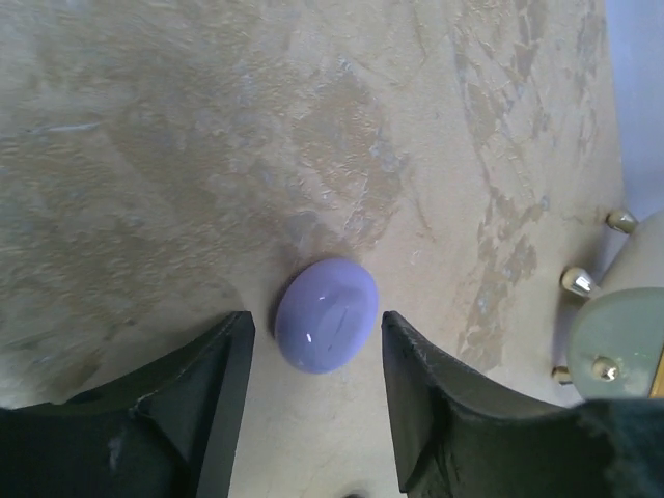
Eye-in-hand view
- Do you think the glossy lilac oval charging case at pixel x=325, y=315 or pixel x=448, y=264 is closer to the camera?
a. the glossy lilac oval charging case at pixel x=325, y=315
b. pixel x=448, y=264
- a
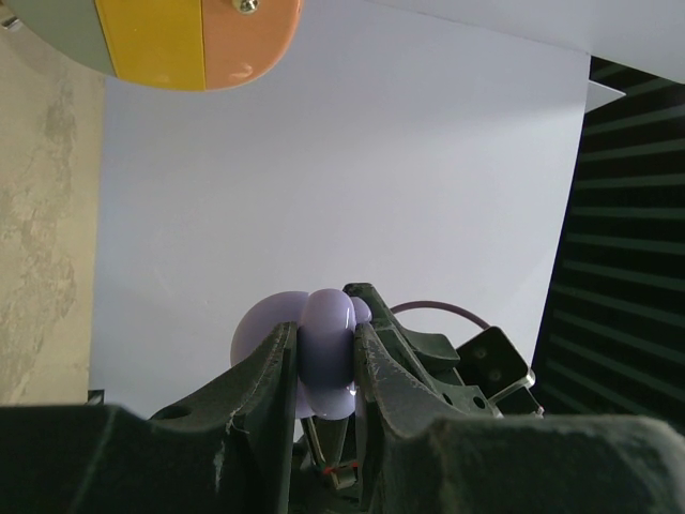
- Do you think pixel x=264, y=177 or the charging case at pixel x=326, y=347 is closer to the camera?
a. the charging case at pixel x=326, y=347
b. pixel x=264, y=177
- a
